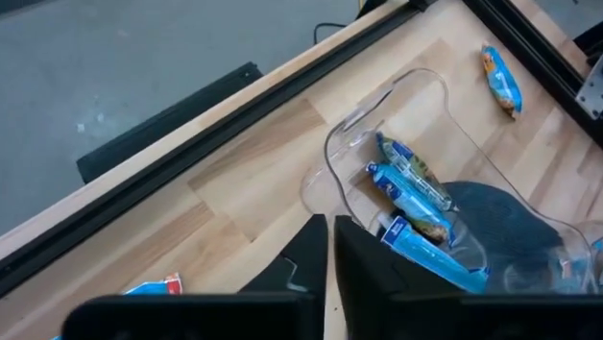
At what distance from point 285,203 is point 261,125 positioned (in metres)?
0.092

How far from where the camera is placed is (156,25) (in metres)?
1.295

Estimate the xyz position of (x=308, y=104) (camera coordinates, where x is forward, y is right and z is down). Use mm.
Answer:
(379, 9, -80)

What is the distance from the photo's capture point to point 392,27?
45.6 centimetres

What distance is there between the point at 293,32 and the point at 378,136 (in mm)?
1292

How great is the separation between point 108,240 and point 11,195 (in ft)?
3.306

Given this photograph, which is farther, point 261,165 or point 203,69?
point 203,69

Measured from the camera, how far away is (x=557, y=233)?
1.411ft

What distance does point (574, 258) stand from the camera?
386 millimetres

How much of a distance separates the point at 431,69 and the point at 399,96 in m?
0.086

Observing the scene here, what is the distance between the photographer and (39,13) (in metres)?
1.169

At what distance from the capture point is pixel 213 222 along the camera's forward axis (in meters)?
0.302

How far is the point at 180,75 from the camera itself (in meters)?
1.253

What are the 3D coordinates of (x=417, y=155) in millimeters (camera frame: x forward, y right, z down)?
(406, 151, -19)

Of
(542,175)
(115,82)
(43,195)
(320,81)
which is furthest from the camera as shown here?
(115,82)

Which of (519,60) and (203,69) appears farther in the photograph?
(203,69)

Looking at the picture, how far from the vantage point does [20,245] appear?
0.241m

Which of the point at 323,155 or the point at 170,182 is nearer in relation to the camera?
the point at 170,182

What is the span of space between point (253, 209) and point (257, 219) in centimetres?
1.1

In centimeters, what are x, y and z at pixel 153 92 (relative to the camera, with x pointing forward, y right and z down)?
(119.8, -57.2, -29.8)

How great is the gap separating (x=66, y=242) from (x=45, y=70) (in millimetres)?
1197

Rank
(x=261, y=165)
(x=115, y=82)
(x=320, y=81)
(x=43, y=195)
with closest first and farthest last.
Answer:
(x=261, y=165)
(x=320, y=81)
(x=43, y=195)
(x=115, y=82)

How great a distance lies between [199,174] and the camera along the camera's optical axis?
1.025 feet
